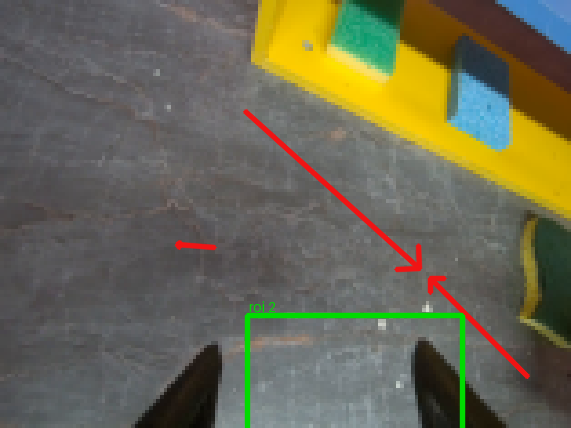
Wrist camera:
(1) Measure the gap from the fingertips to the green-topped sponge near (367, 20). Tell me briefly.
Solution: The distance separating the green-topped sponge near (367, 20) from the fingertips is 0.285 metres.
